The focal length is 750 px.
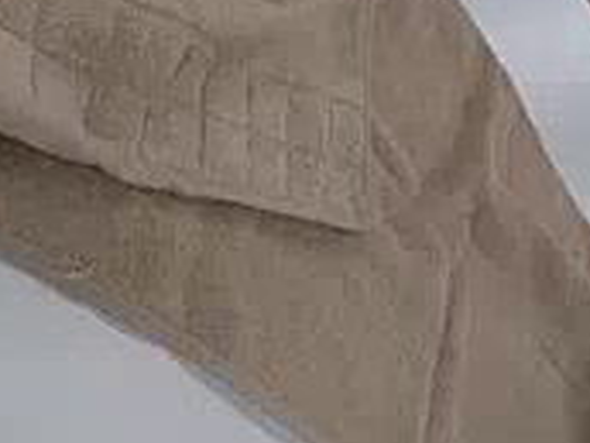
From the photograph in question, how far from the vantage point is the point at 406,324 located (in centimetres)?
43.5

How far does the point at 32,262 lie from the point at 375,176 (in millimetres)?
223

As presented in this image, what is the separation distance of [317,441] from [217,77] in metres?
0.182

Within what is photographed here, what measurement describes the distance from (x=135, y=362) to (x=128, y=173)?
7.7cm

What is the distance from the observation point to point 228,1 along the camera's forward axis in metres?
0.344

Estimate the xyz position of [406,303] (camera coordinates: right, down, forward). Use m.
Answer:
(0.060, 0.047, 0.437)

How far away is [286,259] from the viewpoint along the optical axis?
0.367m

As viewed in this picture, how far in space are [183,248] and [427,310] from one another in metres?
0.186

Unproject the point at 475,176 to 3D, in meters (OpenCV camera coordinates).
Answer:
(0.108, -0.027, 0.498)

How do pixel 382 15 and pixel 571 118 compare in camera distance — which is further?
pixel 571 118

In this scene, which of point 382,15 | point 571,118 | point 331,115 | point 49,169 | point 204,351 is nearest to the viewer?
point 49,169

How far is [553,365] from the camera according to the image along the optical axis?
22.64 inches

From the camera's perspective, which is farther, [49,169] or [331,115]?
[331,115]

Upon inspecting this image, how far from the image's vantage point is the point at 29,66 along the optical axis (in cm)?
26.7

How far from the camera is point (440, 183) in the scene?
483 mm

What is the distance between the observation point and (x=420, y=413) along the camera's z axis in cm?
43.3

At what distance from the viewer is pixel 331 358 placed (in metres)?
0.383

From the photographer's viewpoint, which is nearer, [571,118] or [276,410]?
[276,410]

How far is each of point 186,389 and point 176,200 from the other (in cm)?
8.1

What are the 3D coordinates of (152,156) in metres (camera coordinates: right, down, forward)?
(-0.059, -0.027, 0.304)

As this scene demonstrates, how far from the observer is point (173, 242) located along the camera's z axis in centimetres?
31.3

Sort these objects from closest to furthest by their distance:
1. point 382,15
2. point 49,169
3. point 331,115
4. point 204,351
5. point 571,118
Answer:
point 49,169 < point 204,351 < point 331,115 < point 382,15 < point 571,118

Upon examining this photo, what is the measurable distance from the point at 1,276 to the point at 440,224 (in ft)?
0.952
